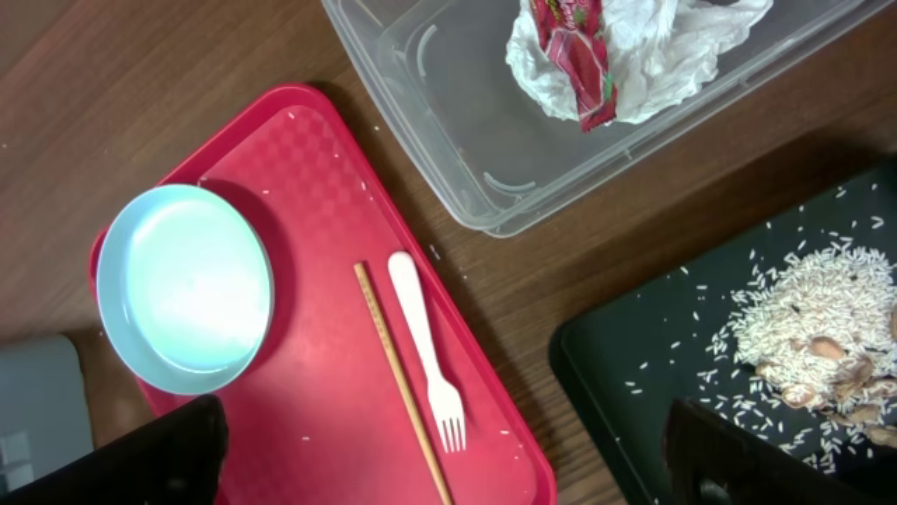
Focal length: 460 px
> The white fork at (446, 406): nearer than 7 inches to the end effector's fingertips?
No.
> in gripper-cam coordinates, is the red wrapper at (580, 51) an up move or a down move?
Up.
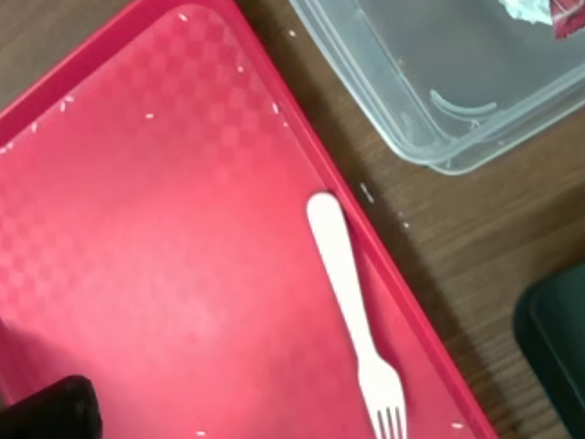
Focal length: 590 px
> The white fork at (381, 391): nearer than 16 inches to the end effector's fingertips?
Yes.
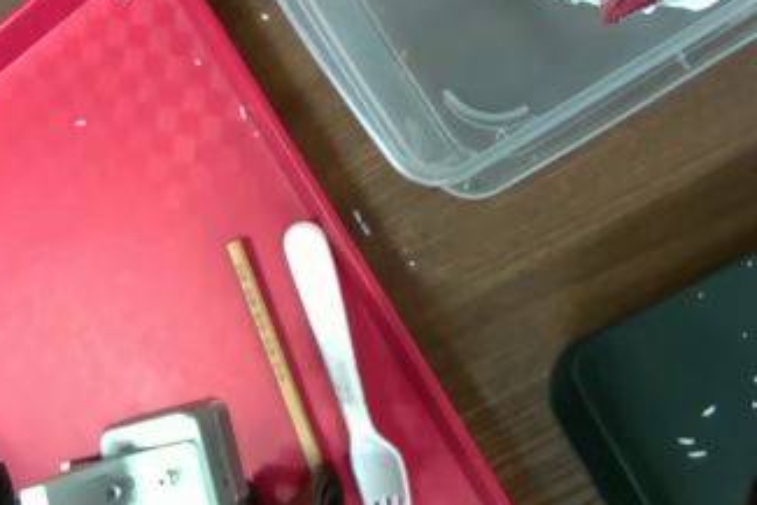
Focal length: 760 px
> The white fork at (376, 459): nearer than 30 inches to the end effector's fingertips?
Yes.
